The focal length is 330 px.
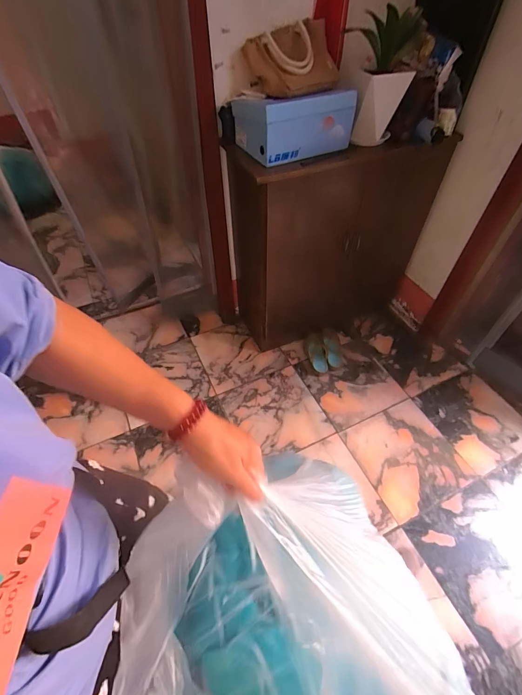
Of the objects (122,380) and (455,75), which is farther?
(455,75)

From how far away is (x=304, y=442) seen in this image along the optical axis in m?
1.391

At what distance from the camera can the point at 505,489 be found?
1.281 meters

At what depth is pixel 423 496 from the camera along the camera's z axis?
126.3 centimetres

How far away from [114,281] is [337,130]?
5.144 feet

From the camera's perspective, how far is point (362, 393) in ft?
5.013

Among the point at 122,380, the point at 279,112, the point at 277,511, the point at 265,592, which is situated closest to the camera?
the point at 122,380

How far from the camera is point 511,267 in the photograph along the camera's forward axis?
1401 mm

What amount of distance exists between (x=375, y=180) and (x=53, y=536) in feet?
4.427

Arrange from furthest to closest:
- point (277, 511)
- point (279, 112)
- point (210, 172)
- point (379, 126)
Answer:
point (210, 172)
point (379, 126)
point (279, 112)
point (277, 511)

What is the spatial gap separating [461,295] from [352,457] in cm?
91.7

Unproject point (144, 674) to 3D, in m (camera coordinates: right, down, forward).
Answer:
(-0.133, 0.375, 0.380)

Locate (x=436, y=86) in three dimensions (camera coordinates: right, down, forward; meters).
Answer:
(0.607, -0.904, 1.147)

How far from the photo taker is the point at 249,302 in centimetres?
168.8

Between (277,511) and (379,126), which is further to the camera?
(379,126)

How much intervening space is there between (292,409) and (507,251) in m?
1.117

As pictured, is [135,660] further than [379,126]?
No

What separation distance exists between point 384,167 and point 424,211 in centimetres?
32.9

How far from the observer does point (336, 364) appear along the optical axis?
1.620 m

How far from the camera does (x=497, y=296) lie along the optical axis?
58.12 inches

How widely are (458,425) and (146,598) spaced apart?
55.47 inches

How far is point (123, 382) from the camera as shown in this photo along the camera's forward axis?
331 mm

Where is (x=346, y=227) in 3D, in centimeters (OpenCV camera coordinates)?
(34.6, -48.3, 134.0)
